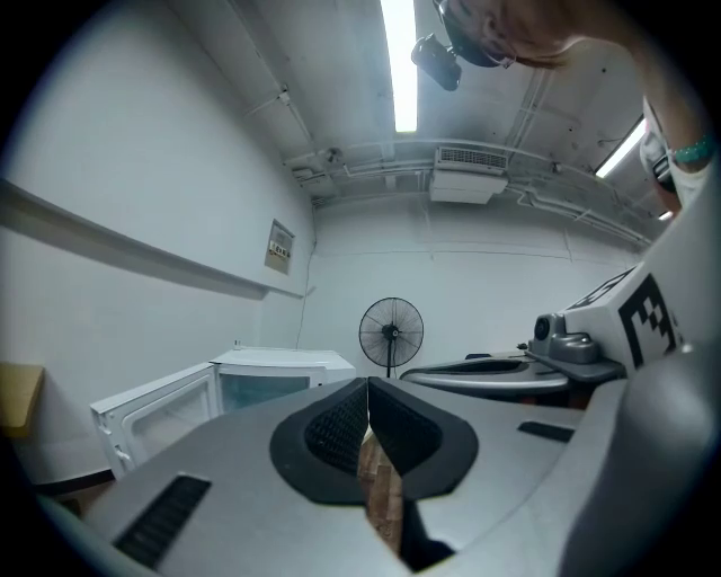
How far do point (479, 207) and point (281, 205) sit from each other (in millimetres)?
2725

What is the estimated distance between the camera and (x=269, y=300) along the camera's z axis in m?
1.719

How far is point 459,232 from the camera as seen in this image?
2108 millimetres

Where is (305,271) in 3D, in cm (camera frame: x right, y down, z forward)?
(-81.7, -30.5, 236.2)

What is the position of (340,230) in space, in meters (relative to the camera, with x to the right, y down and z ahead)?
(-0.333, -0.936, 2.476)

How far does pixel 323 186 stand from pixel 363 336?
84.24 inches

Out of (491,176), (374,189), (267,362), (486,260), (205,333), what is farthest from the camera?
(374,189)

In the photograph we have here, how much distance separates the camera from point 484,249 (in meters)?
1.990

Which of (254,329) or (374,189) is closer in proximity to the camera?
(254,329)

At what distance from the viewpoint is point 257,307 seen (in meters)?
1.653

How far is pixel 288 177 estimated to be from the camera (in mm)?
1833

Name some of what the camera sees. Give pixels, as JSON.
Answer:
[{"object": "microwave", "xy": [276, 376]}]

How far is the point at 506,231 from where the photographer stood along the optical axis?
1.954m

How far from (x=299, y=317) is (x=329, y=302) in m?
0.474

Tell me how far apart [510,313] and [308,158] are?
3.200 metres

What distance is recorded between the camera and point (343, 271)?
2.332m

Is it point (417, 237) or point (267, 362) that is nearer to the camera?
point (267, 362)

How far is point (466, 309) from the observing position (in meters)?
1.913
